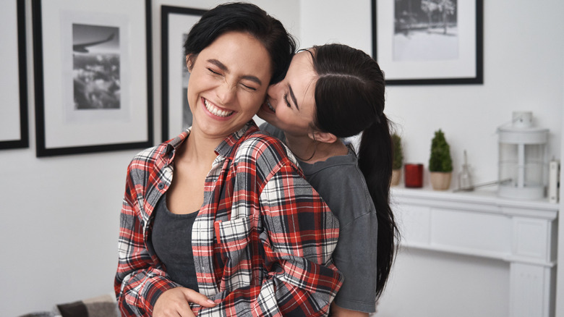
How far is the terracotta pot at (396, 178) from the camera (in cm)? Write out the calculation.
Opposite edges: (397, 169), (395, 186)
True size ≈ 9.9 cm
Size in the image = √((397 - 395)² + (186 - 169)²) = 17 px
Focal length ≈ 550 px
Distance = focal length × true size / size in the image = 550 × 9.9 / 17 = 320.3 cm
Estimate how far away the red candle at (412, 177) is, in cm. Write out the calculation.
Opposite edges: (413, 163), (413, 188)
True size ≈ 14.1 cm
Size in the image = 188 - 163 = 25 px
Distance = focal length × true size / size in the image = 550 × 14.1 / 25 = 310.2 cm
